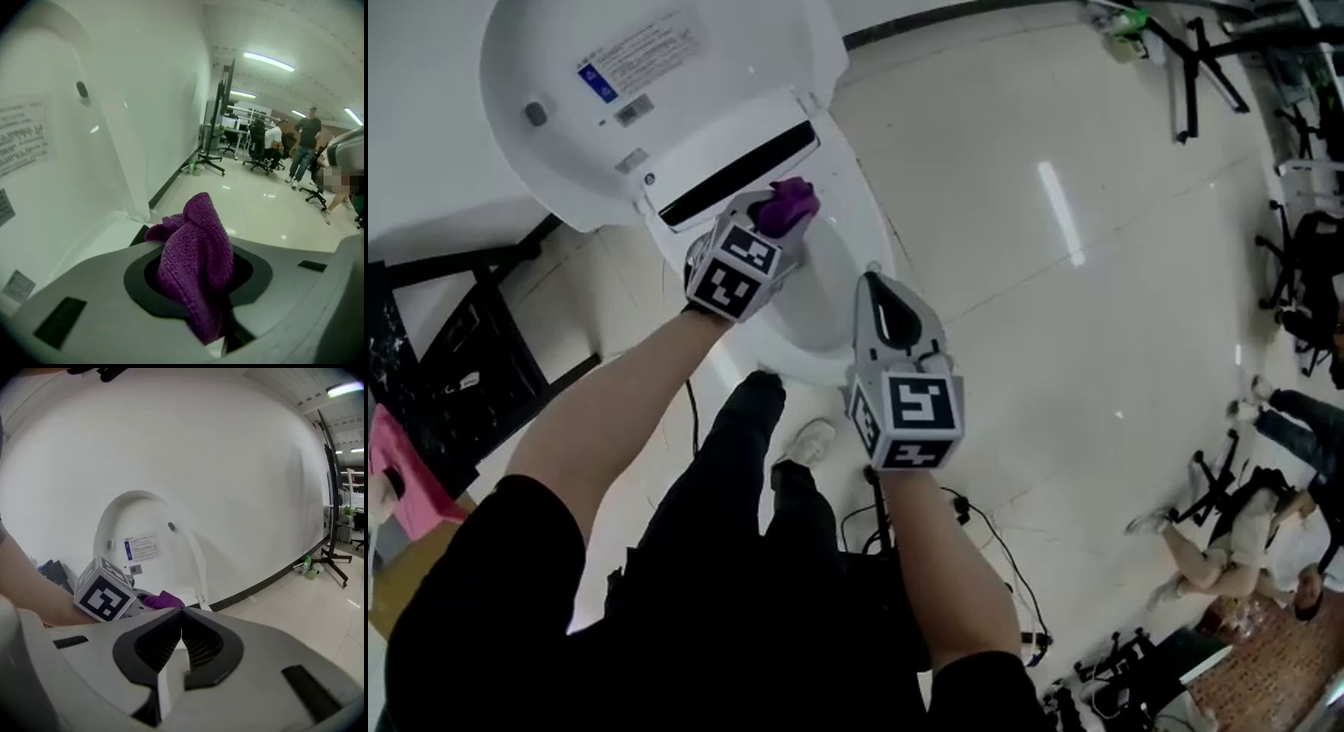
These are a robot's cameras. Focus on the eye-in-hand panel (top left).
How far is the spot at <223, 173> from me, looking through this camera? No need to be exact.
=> Around 1.74 m.
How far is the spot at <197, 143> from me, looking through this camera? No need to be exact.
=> Around 2.56 m.
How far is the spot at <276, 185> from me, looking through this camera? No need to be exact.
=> Around 1.57 m.
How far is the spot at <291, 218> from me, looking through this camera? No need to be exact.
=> Around 0.89 m.
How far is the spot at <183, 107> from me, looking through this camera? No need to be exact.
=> Around 1.17 m.
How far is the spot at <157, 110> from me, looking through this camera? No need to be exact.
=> Around 0.70 m.
